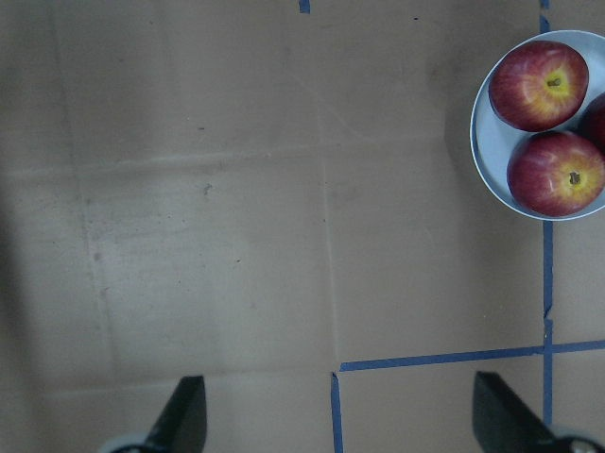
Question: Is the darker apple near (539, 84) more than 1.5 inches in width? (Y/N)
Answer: Y

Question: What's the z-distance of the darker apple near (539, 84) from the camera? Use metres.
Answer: 0.370

